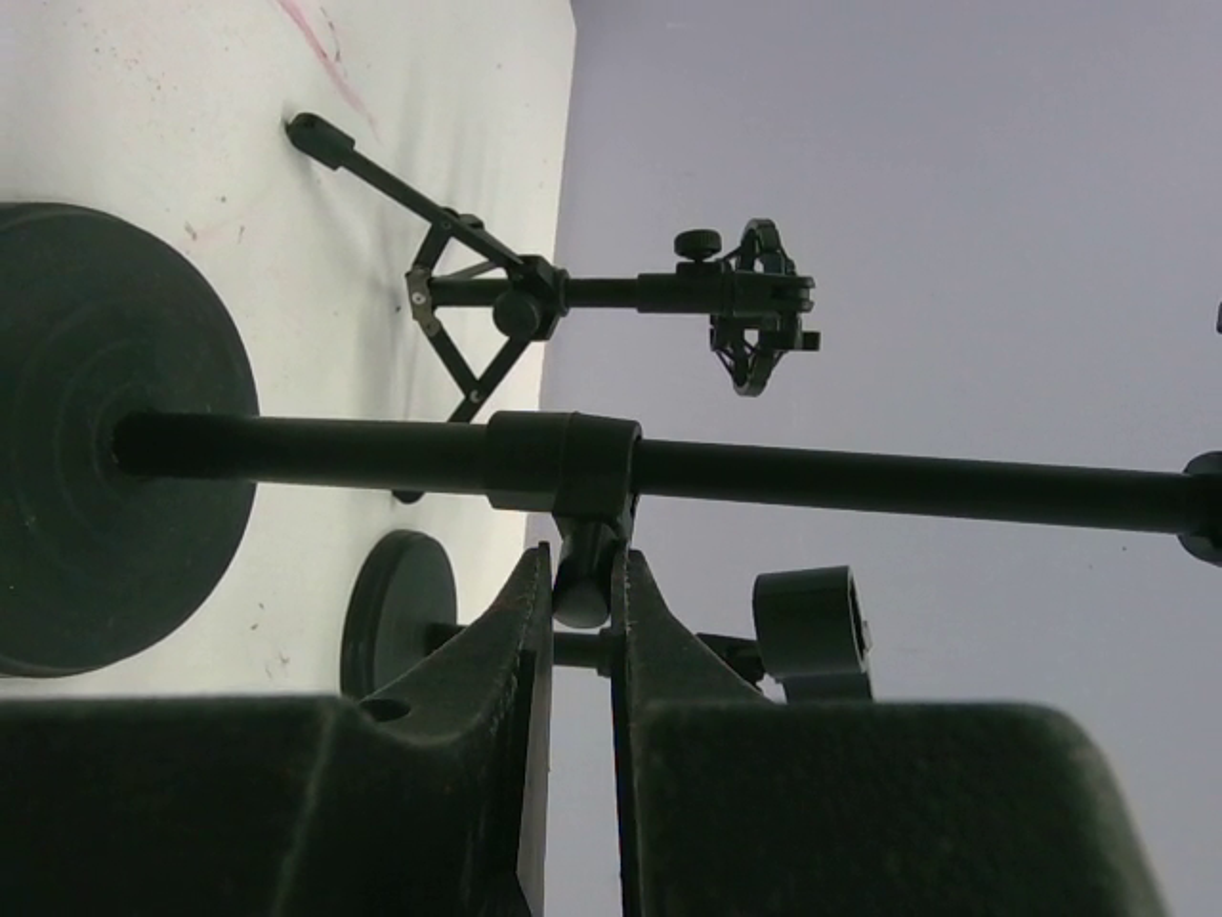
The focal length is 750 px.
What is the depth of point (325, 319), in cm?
31.0
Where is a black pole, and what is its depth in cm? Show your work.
Position in the image: (1093, 497)
Opposite edges: (925, 515), (929, 458)
Span in the image = sqrt((929 - 925)^2 + (515 - 458)^2) = 57 px
True span ≈ 1.1 cm
Distance from the camera = focal length * true span / span in the image = 750 * 1.1 / 57 = 14.5 cm
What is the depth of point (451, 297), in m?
0.358
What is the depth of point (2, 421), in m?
0.159
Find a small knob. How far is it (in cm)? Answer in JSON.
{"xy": [697, 243], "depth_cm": 34.2}
